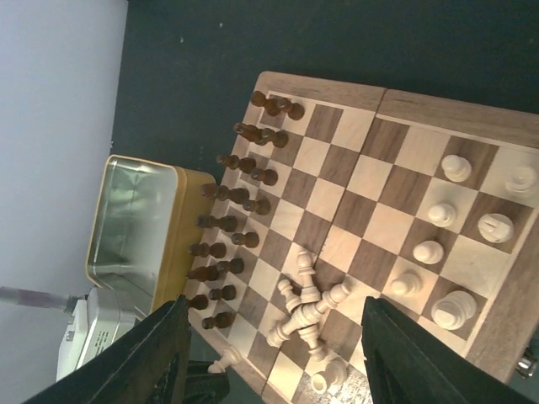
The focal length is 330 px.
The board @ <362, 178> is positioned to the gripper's right.
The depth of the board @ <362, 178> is twenty-six centimetres.
